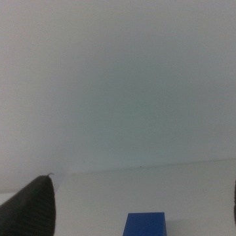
horizontal and vertical TCP correction for the blue cube at 146,223	1.1 centimetres to the right / 19.2 centimetres down
the blue cube at 146,223 distance from viewpoint	38.3 centimetres
